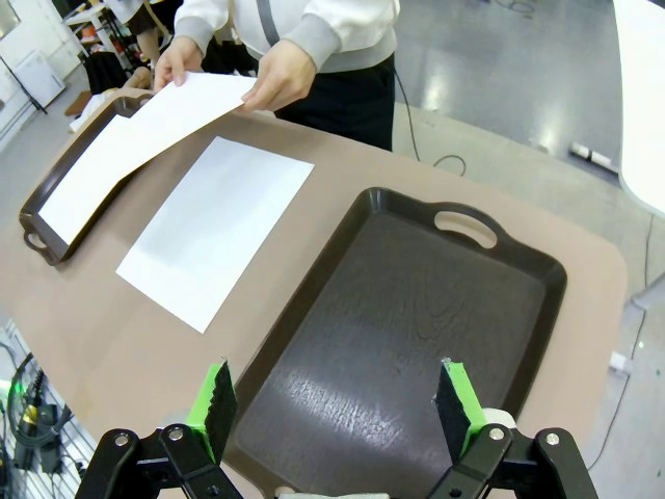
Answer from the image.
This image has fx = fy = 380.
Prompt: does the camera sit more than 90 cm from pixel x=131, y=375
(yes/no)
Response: No

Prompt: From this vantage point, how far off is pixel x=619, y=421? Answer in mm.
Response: Roughly 1037 mm

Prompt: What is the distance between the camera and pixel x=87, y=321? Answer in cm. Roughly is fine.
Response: Roughly 51 cm

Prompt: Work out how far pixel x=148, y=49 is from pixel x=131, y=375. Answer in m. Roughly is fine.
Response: Roughly 2.35 m

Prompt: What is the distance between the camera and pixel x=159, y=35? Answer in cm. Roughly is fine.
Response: Roughly 198 cm

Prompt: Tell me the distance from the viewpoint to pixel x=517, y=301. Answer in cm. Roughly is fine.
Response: Roughly 41 cm

